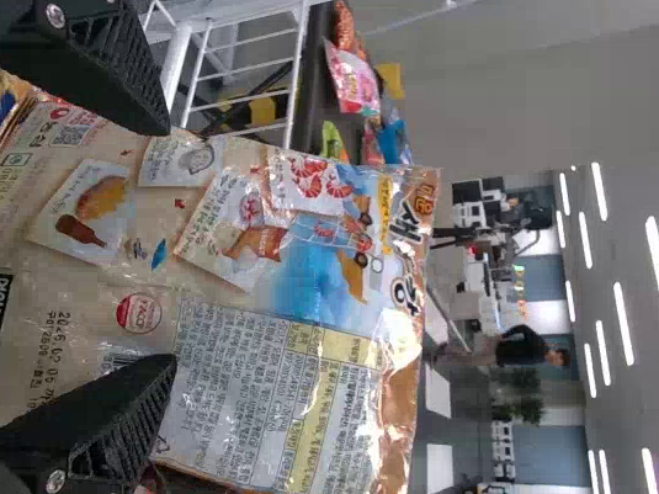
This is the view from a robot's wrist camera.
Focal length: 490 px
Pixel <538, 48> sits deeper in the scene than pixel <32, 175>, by 5 ft.
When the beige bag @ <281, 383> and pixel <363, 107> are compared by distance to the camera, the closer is the beige bag @ <281, 383>.
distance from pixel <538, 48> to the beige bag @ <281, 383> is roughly 6 ft
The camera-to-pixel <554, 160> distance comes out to 7 ft.
